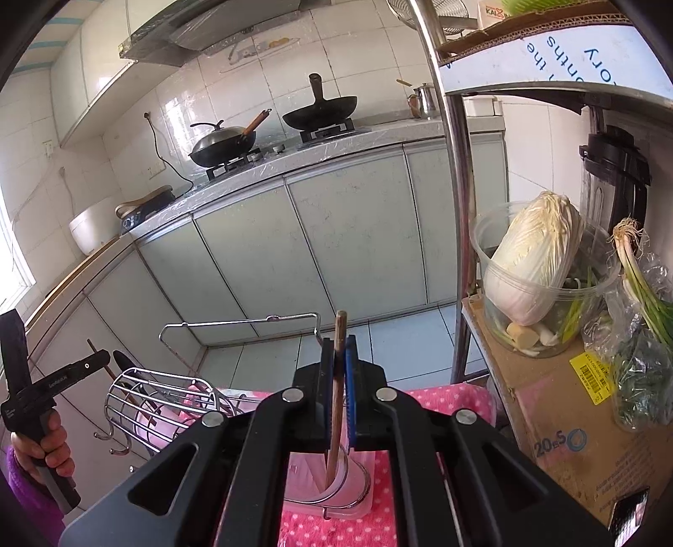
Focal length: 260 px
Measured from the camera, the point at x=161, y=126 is 1.08 m away.
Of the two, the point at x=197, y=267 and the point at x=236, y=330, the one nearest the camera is the point at x=197, y=267.
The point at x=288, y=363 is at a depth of 1.10 m.
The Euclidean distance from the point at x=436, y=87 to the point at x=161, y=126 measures 1.59 m.
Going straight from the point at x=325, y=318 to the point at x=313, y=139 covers 0.76 m.
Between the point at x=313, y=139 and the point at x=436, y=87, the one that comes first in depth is the point at x=436, y=87.
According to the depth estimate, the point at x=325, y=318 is 1.12 m from the camera.
